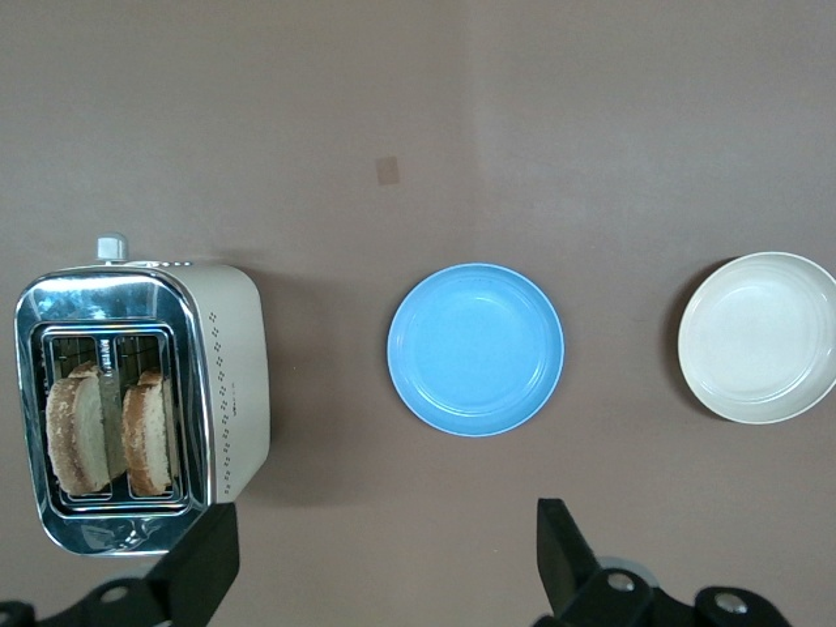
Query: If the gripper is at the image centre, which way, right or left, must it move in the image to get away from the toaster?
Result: right
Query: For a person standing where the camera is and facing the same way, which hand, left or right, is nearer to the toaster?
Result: left
